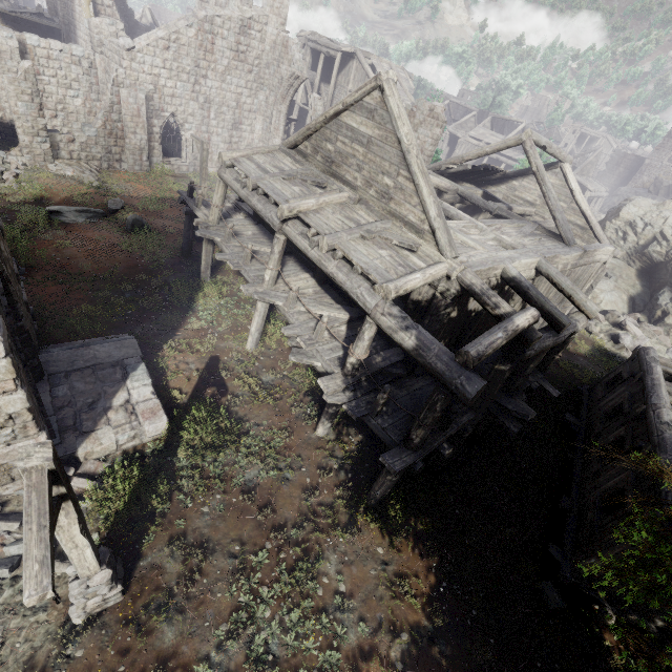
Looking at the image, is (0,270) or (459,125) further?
(459,125)

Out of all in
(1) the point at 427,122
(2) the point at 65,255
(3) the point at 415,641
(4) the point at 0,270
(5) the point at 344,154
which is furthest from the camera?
(1) the point at 427,122

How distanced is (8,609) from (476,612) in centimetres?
928

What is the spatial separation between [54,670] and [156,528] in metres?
2.39

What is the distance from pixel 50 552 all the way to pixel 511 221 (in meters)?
16.7

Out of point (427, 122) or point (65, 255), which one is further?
point (427, 122)

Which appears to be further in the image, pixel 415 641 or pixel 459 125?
pixel 459 125

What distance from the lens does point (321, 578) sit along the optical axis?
24.6 feet

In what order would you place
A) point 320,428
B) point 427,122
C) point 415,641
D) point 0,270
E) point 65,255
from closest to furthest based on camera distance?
point 0,270 < point 415,641 < point 320,428 < point 65,255 < point 427,122

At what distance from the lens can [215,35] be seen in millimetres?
21719

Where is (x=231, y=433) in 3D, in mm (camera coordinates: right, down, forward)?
(-2971, 2762, 9555)

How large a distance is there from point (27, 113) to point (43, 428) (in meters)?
21.3

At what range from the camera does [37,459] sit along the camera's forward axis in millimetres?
3582

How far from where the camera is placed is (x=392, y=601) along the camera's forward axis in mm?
7445

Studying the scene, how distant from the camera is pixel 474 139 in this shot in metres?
44.4

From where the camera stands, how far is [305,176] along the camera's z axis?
1143 cm

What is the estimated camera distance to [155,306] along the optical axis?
44.0ft

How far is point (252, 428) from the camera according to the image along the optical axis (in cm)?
995

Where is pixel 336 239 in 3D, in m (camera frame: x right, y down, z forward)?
(0.01, -2.51, 8.79)

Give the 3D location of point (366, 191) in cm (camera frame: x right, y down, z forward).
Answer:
(96, -447, 1040)

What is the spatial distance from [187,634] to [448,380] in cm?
688

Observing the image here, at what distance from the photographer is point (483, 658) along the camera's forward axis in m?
7.01

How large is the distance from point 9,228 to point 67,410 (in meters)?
10.4
